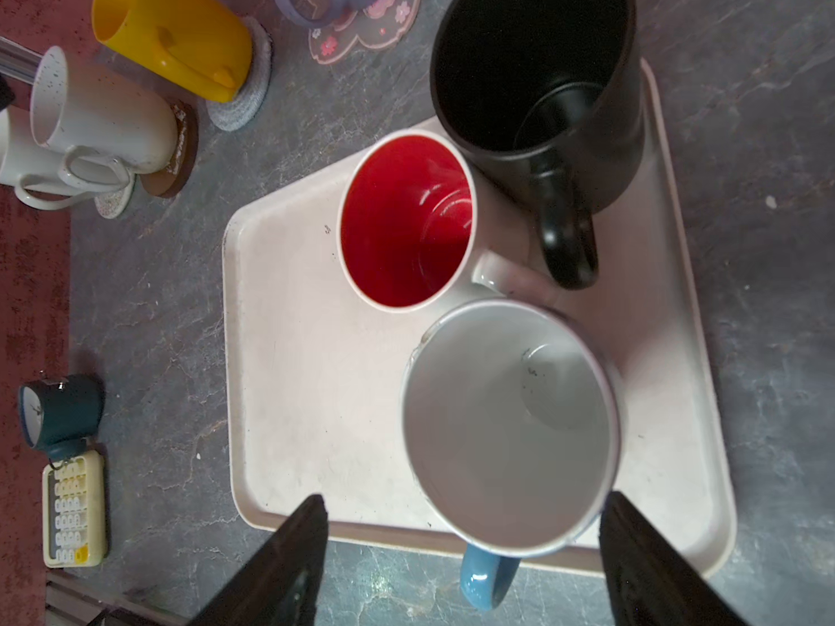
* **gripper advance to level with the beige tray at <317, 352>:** 8 inches
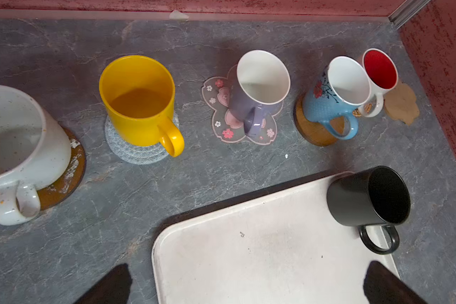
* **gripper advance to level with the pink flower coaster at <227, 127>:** 12 inches
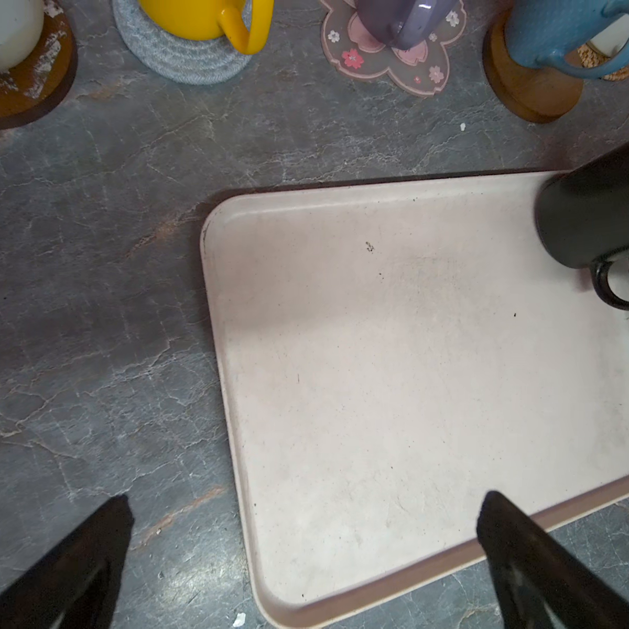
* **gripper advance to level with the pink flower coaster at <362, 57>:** 12 inches
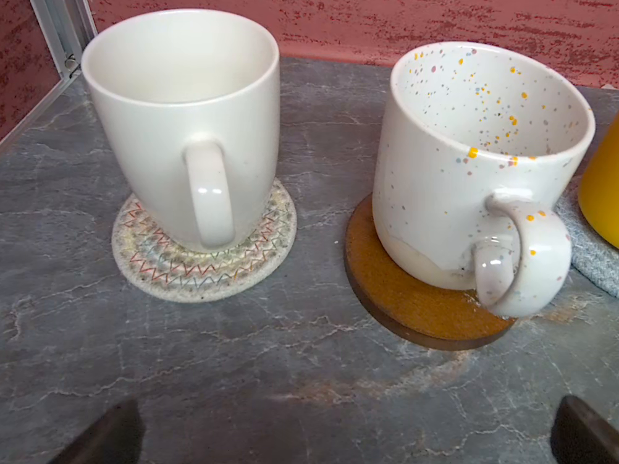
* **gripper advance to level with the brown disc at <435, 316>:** 4 inches
